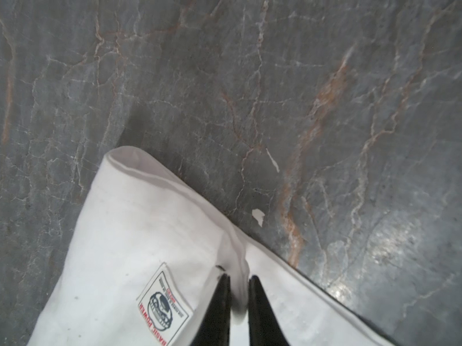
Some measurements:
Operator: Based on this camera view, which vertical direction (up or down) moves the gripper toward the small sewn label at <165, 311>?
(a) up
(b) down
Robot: b
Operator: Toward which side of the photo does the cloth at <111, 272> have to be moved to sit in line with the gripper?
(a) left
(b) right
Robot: b
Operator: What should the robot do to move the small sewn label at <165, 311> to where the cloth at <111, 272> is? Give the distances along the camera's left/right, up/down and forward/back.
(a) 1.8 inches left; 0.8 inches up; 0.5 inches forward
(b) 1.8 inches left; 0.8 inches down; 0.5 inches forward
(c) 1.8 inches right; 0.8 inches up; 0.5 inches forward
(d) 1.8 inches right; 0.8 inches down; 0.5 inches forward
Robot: a
